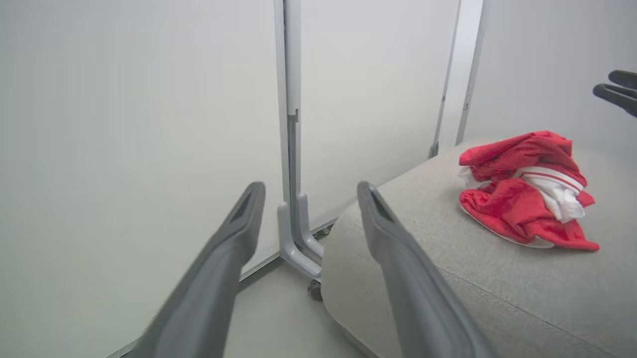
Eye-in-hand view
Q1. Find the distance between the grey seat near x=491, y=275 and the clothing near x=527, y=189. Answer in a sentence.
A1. The distance is about 0.144 metres.

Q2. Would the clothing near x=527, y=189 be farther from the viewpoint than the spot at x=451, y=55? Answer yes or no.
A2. no

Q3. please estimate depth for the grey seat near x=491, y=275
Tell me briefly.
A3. Estimated at 0.314 metres.

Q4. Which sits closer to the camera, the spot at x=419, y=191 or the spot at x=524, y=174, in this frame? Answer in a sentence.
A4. The spot at x=524, y=174 is closer to the camera.

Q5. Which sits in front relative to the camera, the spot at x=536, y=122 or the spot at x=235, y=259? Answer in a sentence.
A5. The spot at x=235, y=259 is nearer the lens.

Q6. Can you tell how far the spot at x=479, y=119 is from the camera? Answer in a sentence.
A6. It's about 1.363 metres away.

